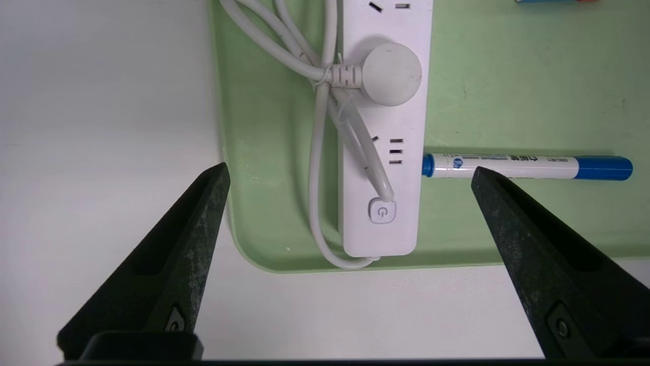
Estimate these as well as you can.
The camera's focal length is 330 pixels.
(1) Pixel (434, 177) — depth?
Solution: The depth is 21.7 cm.
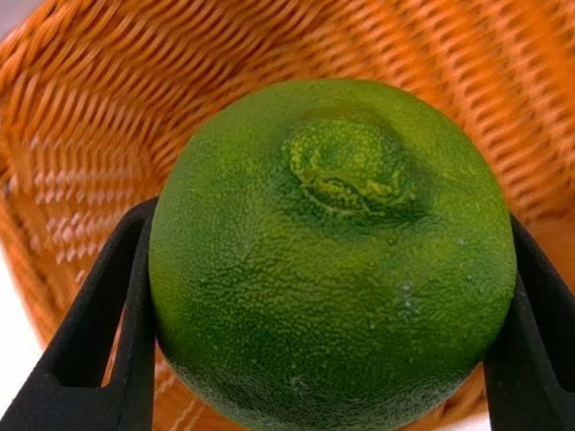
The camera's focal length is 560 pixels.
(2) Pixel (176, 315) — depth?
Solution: The depth is 9.1 cm.
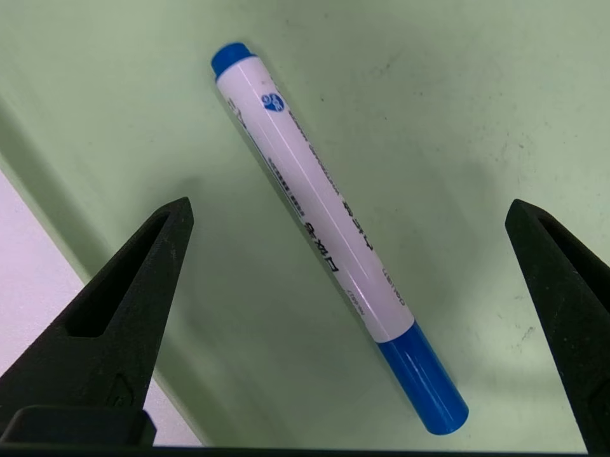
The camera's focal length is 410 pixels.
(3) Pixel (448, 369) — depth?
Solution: The depth is 15.1 cm.
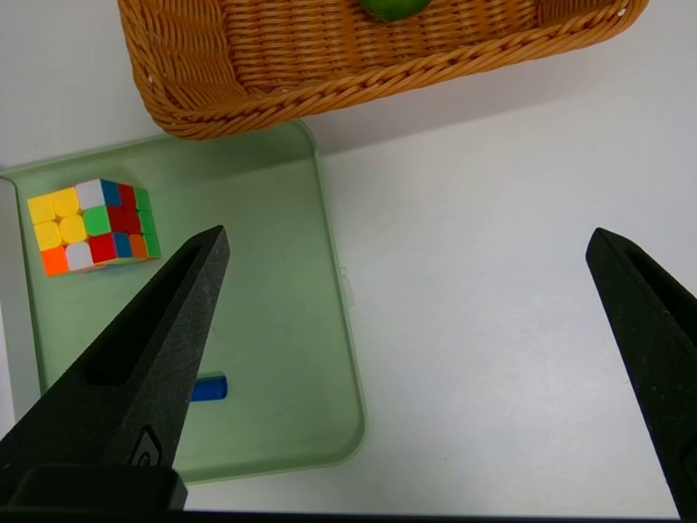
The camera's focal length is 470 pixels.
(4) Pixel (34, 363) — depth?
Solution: The depth is 38.1 cm.
